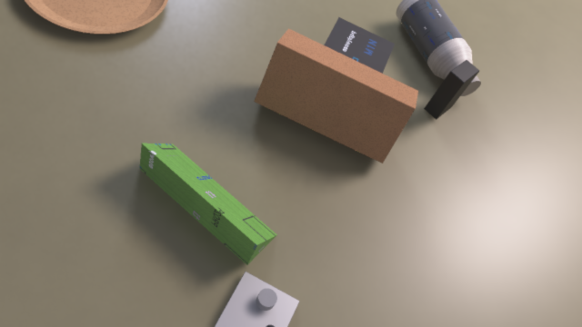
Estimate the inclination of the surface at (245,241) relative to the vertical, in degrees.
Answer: Around 2 deg.
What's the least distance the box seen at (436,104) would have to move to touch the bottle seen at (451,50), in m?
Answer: Around 0.004 m.
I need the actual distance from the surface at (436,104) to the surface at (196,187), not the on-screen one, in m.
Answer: Around 0.330 m.
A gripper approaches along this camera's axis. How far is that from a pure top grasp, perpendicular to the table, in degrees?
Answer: Around 37 deg.
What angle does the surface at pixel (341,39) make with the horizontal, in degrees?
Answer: Around 0 deg.
